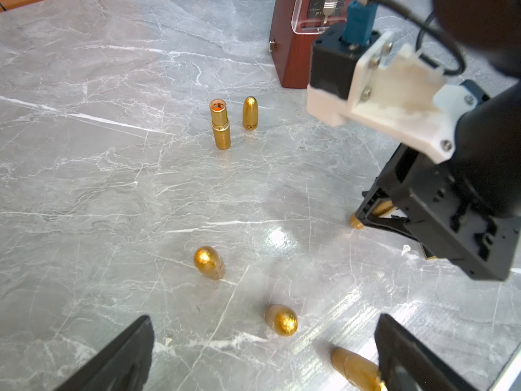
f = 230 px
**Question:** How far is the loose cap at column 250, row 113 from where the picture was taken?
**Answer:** The depth is 11 inches.

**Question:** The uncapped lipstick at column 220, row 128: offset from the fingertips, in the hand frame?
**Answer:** Shift 2 inches to the left, 2 inches up and 7 inches forward.

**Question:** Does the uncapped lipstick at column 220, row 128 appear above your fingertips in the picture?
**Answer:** Yes.

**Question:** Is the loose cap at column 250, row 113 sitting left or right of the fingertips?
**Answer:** Pretty sure it's left.

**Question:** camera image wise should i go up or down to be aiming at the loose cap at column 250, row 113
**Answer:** Up, in its own frame.

